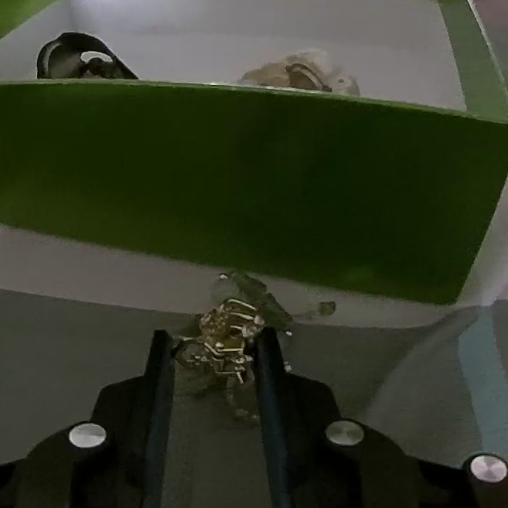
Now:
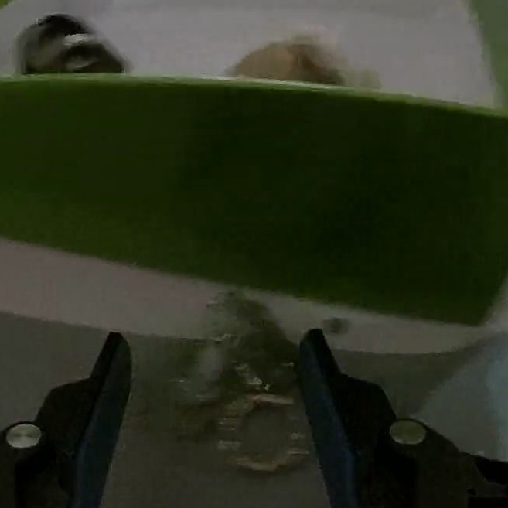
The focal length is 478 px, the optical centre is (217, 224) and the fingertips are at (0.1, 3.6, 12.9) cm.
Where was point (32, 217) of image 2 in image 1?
[51, 209]
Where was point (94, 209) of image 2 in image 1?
[110, 201]
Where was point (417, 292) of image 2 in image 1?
[392, 274]
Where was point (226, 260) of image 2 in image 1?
[226, 248]
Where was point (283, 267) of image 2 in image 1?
[276, 254]
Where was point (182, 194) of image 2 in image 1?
[189, 186]
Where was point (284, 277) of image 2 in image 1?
[277, 262]
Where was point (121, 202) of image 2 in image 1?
[134, 194]
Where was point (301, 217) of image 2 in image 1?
[291, 206]
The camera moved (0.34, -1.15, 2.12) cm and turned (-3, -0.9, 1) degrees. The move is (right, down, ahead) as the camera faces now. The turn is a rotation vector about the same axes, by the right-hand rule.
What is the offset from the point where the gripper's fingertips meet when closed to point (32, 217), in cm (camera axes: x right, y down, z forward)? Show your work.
Match in image 1: (51, 209)
Lens distortion: small
Corrected for the turn = (51, 209) rotated by (3, 0.9, -1) degrees = (58, 187)
Shift in y = 187 - 217 = -30 px
Pixels from centre = 187 - 224 = -37 px
Depth = (focal length · move down - pixels from centre · move ahead) / shift = (478 · (-1.15) - (-37) · 2.12) / (-30) = (-549.7 - (-78.44)) / (-30) = -471.26 / (-30) = 15.7 cm
Right of the camera ≈ -6.4 cm
Down from the camera ≈ -0.2 cm
Offset = (right, down, depth) - fingertips = (-6.4, -0.2, 15.7) - (0.1, 3.6, 12.9) = (-6.5, -3.8, 2.8) cm
Between the fingers? no
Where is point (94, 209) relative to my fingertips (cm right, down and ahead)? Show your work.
Match in image 1: (110, 201)
Lens distortion: small
Corrected for the turn = (110, 201) rotated by (3, 0.9, -1) degrees = (117, 178)
Shift in y = 178 - 209 = -31 px
Pixels from centre = 178 - 224 = -46 px
Depth = (focal length · move down - pixels from centre · move ahead) / shift = (478 · (-1.15) - (-46) · 2.12) / (-31) = (-549.7 - (-97.52)) / (-31) = -452.18 / (-31) = 14.6 cm
Right of the camera ≈ -3.9 cm
Down from the camera ≈ -0.4 cm
Offset = (right, down, depth) - fingertips = (-3.9, -0.4, 14.6) - (0.1, 3.6, 12.9) = (-4.0, -4.0, 1.7) cm
Between the fingers? no
